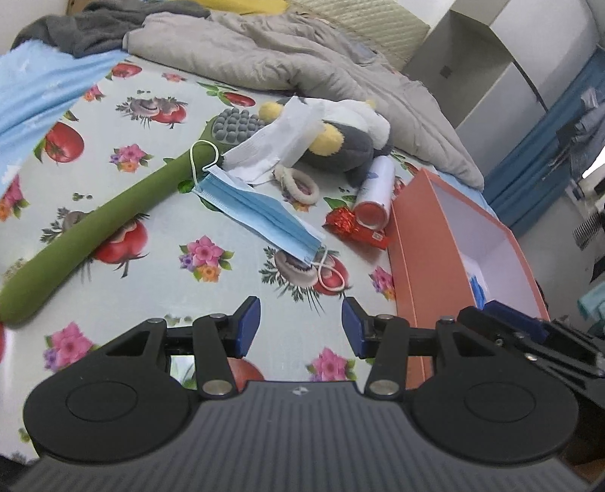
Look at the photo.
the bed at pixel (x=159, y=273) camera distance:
9.9 inches
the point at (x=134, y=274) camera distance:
9.4 inches
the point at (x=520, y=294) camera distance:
17.4 inches
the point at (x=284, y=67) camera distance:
21.8 inches
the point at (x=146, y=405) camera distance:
1.9 inches
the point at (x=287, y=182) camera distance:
15.9 inches
